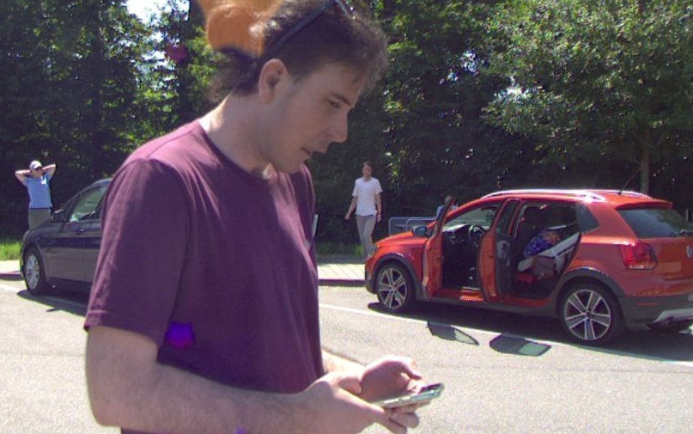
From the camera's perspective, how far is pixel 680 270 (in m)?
8.92

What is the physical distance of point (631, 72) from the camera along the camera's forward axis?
19877mm

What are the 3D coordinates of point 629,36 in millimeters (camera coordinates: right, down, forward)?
(5294, -3404, 17906)

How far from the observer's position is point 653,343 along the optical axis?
899 centimetres

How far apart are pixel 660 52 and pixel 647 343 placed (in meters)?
10.4

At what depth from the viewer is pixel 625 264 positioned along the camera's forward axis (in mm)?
8811

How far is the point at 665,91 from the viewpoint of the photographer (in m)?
18.1

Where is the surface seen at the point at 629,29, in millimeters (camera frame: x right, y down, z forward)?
(5102, -3394, 17240)

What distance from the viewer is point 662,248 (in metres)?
8.82

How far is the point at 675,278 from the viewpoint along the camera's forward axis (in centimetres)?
881

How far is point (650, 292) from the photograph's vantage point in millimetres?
8654

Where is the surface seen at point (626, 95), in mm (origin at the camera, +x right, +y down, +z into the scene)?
(5495, -2406, 18824)

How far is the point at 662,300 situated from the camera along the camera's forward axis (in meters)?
8.69
